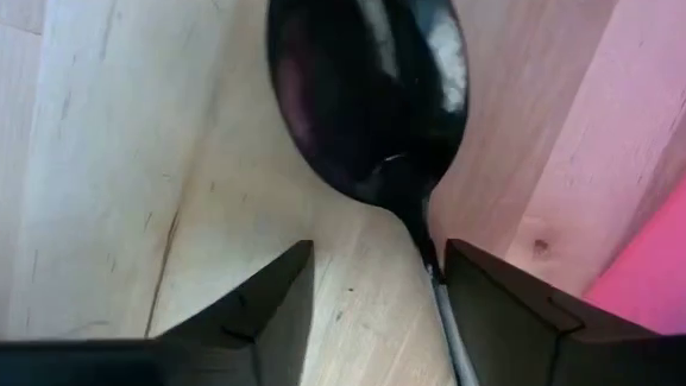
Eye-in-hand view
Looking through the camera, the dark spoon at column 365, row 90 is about 98 millimeters away.
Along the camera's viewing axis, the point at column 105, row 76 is 98 millimeters out.
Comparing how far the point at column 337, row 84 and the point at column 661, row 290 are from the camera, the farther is the point at column 661, row 290.
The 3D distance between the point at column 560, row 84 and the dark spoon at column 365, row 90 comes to 52 millimeters.
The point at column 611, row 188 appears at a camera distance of 109 millimeters.
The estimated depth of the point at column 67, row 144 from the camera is 102 millimeters.
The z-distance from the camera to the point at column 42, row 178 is 104 millimeters.
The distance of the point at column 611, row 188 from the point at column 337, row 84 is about 83 millimeters.
